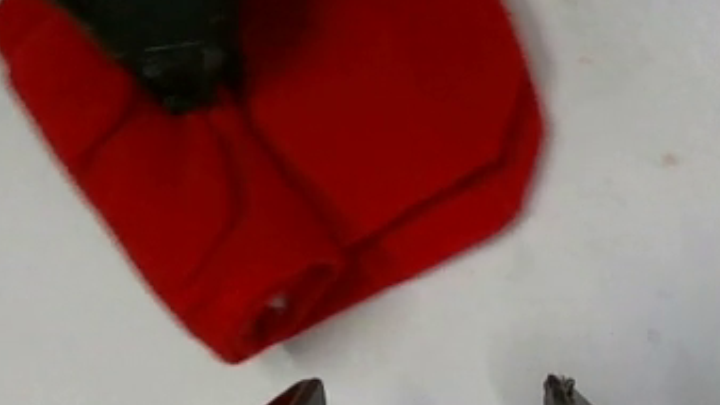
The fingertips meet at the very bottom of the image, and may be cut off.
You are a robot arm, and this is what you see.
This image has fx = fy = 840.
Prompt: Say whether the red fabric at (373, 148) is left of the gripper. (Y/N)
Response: Y

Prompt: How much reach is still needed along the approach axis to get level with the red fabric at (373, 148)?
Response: 6.4 centimetres

